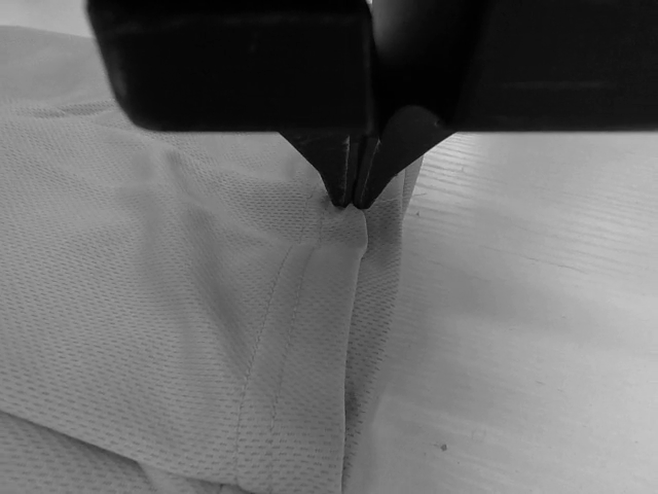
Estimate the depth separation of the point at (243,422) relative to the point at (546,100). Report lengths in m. About 0.068 m
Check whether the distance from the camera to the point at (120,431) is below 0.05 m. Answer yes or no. No
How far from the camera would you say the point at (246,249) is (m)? About 0.137 m
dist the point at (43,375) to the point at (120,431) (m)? About 0.030 m
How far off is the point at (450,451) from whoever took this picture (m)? About 0.099 m
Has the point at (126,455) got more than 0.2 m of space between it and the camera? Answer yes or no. No
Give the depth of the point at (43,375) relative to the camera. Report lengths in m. About 0.109 m
